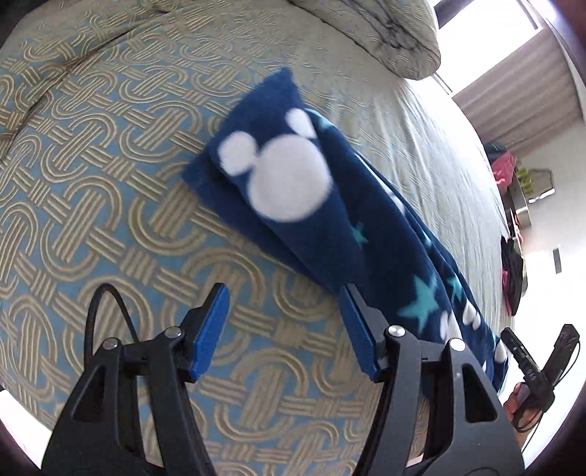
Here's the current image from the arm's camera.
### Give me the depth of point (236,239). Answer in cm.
Somewhere near 19.6 cm.

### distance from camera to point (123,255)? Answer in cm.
14.9 cm or so.

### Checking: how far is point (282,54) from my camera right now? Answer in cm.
34.3 cm or so.

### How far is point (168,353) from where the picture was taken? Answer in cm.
6.2 cm from the camera.

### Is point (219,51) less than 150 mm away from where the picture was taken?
no

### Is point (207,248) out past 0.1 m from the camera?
yes

